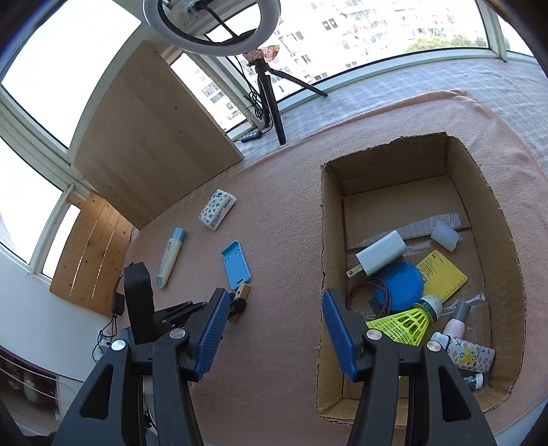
is the camera less than 30 centimeters away from the white charger seen at [380, 254]
Answer yes or no.
yes

is the camera less than 30 centimeters away from the yellow shuttlecock seen at [402, 324]
Answer yes or no.
yes

is the camera less than 50 centimeters away from the clothespin seen at [241, 292]
Answer yes or no.
yes

is the camera less than 40 centimeters away from the blue disc seen at [399, 283]
Answer yes or no.
yes

